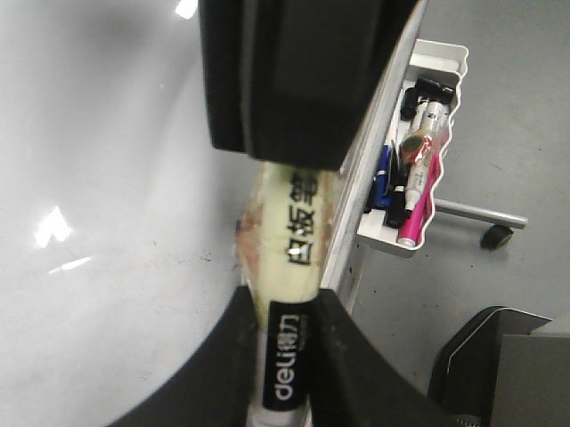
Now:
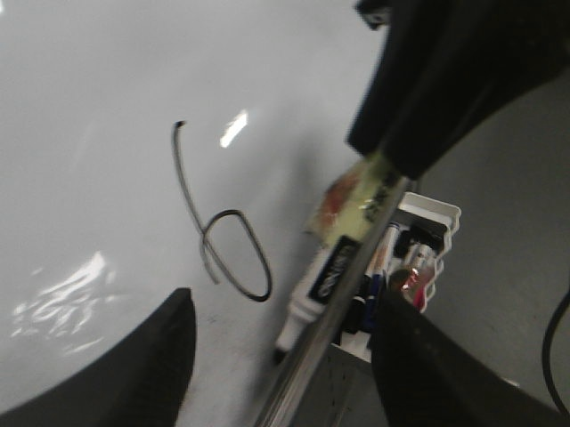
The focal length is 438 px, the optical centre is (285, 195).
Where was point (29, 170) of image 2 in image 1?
out of view
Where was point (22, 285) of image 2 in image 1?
out of view
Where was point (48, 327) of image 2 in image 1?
out of view
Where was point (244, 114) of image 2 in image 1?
out of view
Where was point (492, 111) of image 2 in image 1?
moved
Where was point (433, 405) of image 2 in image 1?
on the gripper
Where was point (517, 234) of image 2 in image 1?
[522, 65]
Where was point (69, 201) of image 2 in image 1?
out of view
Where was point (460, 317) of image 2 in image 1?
[464, 162]
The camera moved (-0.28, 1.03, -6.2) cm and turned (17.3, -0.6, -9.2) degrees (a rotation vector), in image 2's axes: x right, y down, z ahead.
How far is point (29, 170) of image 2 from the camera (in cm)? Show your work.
Same point in image 1: out of view, so can't triangulate
Depth by eye: about 18.6 cm
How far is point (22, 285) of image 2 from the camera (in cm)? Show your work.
Same point in image 1: out of view, so can't triangulate
Depth by eye: about 17.8 cm
